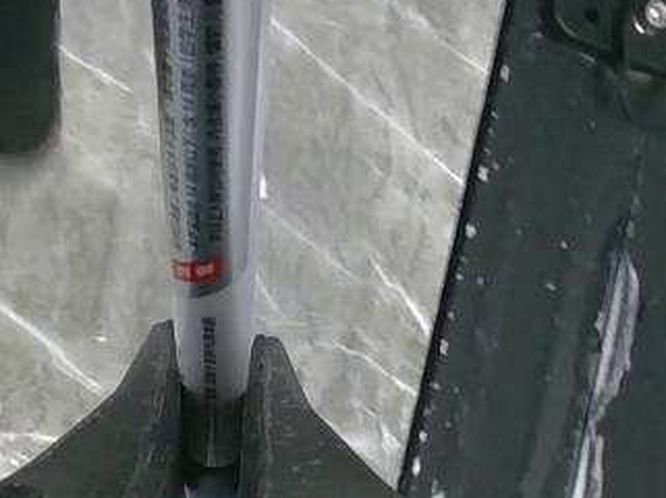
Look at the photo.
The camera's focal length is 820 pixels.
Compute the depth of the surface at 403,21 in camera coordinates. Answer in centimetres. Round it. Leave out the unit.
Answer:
28
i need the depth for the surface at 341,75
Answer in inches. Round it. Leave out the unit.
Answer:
11
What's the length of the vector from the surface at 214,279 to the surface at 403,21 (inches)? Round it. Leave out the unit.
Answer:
8
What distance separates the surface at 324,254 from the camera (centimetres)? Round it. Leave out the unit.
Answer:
27
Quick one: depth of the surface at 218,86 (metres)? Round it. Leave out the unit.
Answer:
0.07
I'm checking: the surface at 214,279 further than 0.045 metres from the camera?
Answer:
yep
